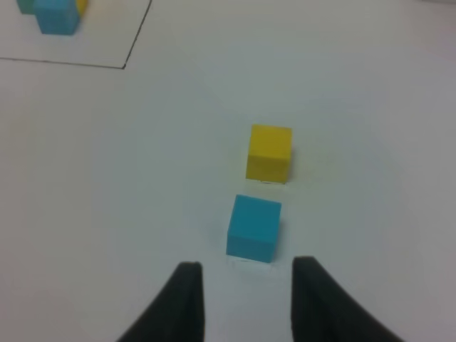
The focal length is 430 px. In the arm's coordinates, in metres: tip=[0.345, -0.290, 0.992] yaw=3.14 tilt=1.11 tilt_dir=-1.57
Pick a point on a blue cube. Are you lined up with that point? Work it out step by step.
Blue cube: pixel (254, 226)
Where the gripper would land, going straight down: below the picture
Gap right in the picture ~ 0.027 m
Gap up in the picture ~ 0.148 m
Picture right, in the arm's axes = (cos(yaw), sin(yaw)) = (cos(3.14), sin(3.14)) = (-1.000, 0.002)
Picture up, in the arm's axes = (-sin(yaw), cos(yaw)) = (-0.002, -1.000)
Move = gap right * picture right + gap up * picture up = 0.027 * (-1.000, 0.002) + 0.148 * (-0.002, -1.000) = (-0.027, -0.148) m
Target = tip + move = (0.345, -0.290) + (-0.027, -0.148) = (0.318, -0.438) m
Length of the move = sqrt((-0.027)**2 + (-0.148)**2) = 0.150 m
Lined up (within 0.02 m)? 0.150 >= 0.02, so no
